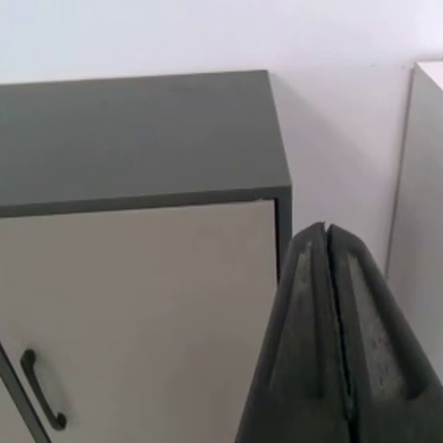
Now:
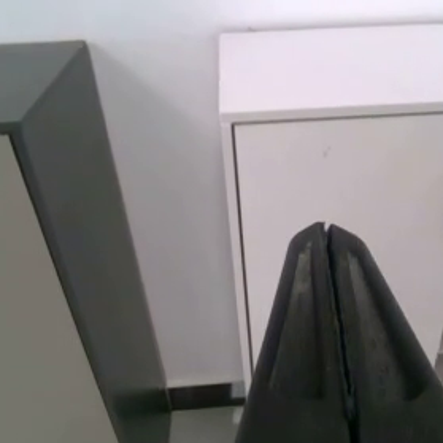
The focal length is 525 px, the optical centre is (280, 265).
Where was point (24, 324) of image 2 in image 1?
[230, 402]
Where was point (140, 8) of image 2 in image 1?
[332, 35]
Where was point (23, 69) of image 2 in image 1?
[232, 109]
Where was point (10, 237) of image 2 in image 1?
[248, 313]
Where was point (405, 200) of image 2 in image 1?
out of view
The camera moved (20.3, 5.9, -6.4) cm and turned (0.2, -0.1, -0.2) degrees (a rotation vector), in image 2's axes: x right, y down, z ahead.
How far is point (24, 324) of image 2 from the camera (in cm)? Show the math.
In image 1: (230, 402)
Lens distortion: small
Corrected for the turn = (230, 402) rotated by (-0.2, 0.1, 0.2) degrees = (230, 404)
Shift in x = 230 − 24 = 206 px
Pixels from centre = 230 − 280 = -50 px
Depth = (focal length × move right − pixels from centre × move ahead) / shift = (525 × 20.3 − (-50) × (-6.4)) / 206 = (10657.5 − 320) / 206 = 10337.5 / 206 = 50.2 cm
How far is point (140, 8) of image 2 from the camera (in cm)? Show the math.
In image 1: (332, 35)
Lens distortion: small
Corrected for the turn = (332, 35) rotated by (-0.2, 0.1, 0.2) degrees = (334, 37)
Shift in x = 334 − 140 = 194 px
Pixels from centre = 334 − 280 = 54 px
Depth = (focal length × move right − pixels from centre × move ahead) / shift = (525 × 20.3 − 54 × (-6.4)) / 194 = (10657.5 − (-345.6)) / 194 = 11003.1 / 194 = 56.7 cm
